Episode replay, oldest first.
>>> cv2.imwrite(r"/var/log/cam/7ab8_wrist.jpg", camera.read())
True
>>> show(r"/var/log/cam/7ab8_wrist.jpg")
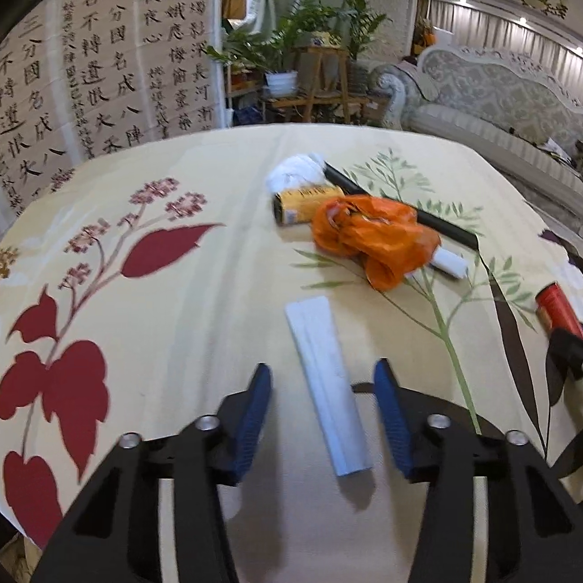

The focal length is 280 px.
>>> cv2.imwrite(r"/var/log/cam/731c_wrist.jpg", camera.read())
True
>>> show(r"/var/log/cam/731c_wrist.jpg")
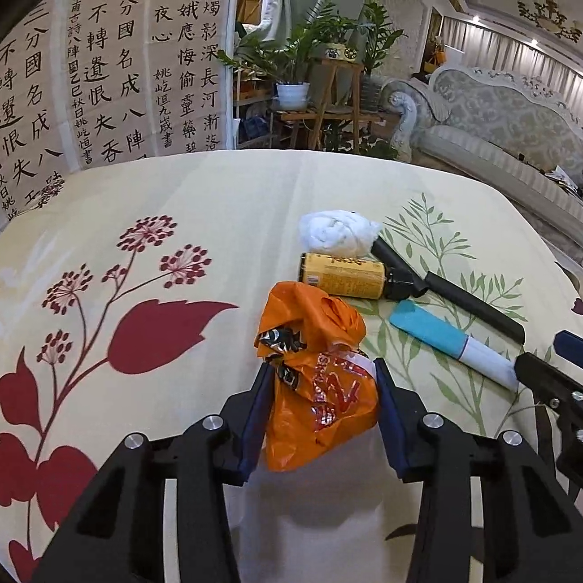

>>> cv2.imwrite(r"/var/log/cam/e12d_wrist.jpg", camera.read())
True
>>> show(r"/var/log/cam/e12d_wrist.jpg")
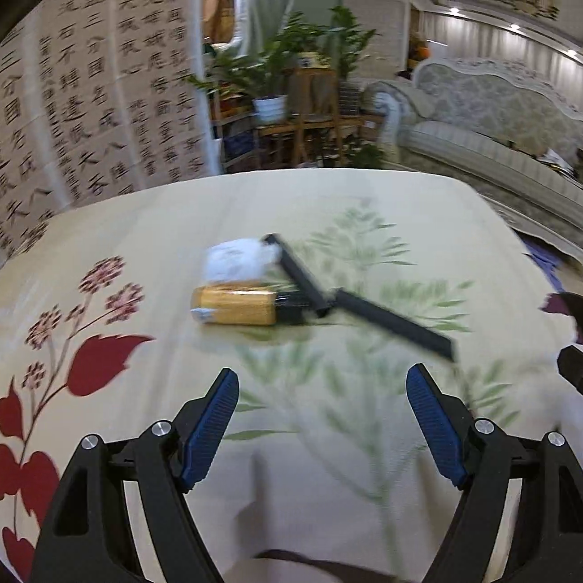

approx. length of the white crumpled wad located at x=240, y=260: 0.052 metres
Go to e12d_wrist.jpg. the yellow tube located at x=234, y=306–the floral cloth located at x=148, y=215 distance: 0.226 metres
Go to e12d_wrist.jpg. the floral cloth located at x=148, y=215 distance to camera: 0.276 metres
